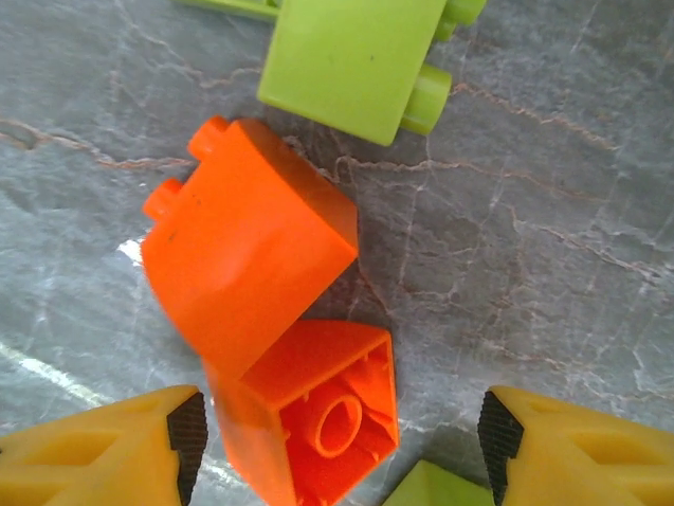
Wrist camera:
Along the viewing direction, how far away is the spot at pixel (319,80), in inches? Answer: Looks like 2.1 in.
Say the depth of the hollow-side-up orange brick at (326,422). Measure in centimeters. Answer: Estimated at 8.8 cm.
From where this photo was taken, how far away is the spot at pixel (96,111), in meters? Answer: It's about 0.086 m away.
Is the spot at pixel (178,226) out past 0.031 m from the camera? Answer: Yep.
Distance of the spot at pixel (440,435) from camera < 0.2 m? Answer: Yep.
